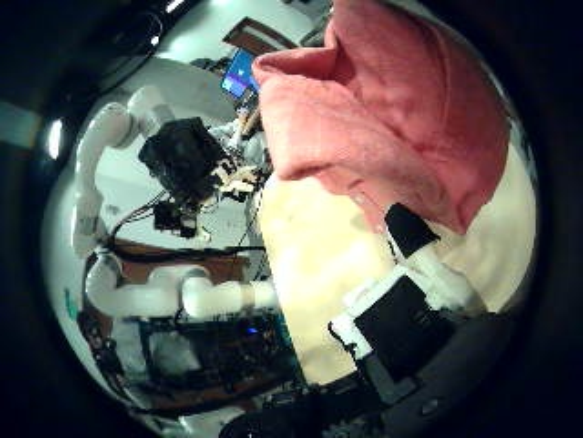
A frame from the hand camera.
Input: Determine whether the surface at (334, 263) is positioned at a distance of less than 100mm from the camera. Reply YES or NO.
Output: NO.
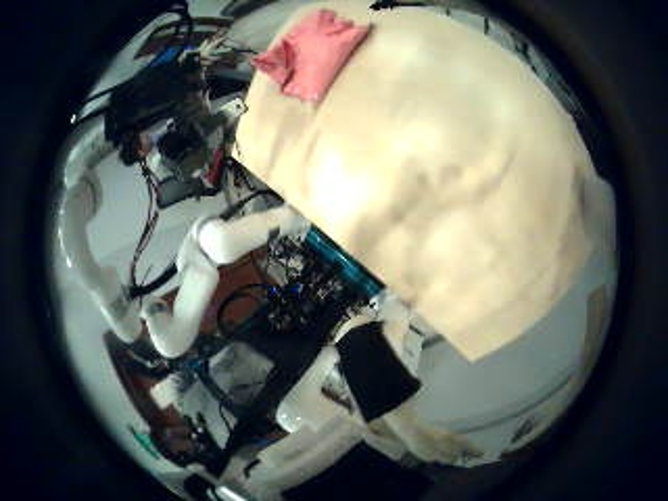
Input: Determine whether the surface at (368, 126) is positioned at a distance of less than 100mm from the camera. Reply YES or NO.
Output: NO.
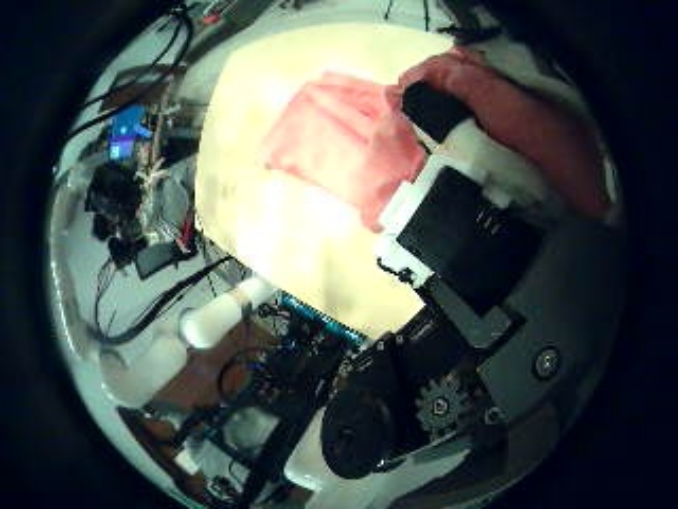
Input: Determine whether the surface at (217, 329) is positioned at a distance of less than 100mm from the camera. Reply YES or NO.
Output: NO.
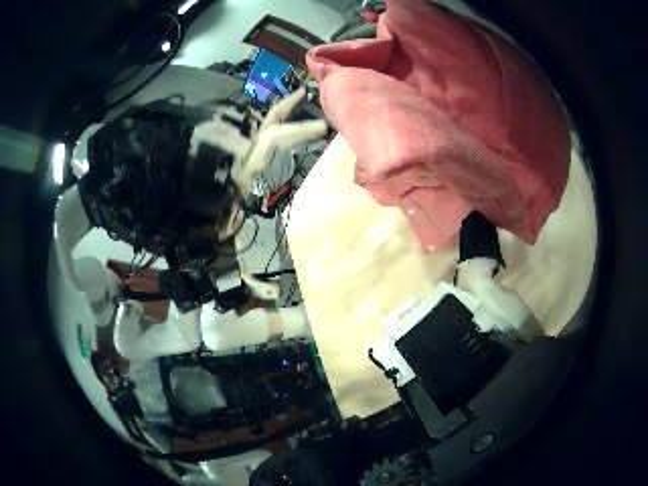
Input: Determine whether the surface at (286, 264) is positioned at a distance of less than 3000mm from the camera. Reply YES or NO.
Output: YES.
